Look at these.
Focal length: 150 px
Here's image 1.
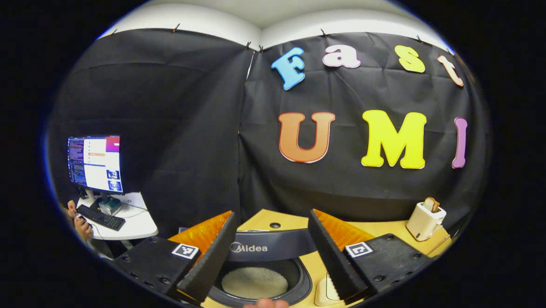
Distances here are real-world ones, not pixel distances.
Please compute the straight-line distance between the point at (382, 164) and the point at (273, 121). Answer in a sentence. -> I get 0.602 meters.
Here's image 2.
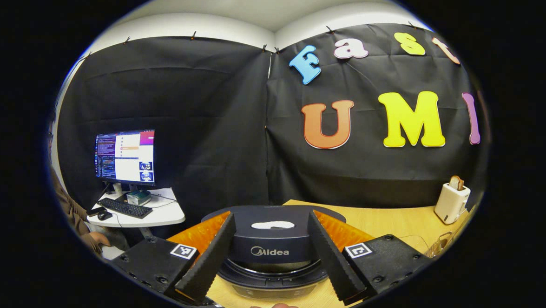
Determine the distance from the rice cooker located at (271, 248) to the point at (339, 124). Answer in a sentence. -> That's roughly 0.690 meters.
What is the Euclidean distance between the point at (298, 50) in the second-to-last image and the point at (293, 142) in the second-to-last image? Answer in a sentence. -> That's roughly 0.674 meters.
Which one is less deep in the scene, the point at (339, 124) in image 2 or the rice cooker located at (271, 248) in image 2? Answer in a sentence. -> The rice cooker located at (271, 248) in image 2 is the nearer one.
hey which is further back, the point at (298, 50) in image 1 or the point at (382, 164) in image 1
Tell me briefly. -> Probably the point at (298, 50) in image 1.
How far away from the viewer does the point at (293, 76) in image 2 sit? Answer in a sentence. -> It's about 0.852 meters away.
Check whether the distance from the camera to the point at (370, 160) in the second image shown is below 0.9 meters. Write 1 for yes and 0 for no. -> 1
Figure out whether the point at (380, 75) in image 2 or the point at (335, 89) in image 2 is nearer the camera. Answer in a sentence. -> The point at (380, 75) in image 2 is the nearer one.
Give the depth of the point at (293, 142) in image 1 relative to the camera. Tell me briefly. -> 0.724 meters or so.
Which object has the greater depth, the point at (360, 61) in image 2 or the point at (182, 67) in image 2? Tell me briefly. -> the point at (182, 67) in image 2
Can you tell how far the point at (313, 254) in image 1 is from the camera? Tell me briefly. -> Depth: 0.390 meters.
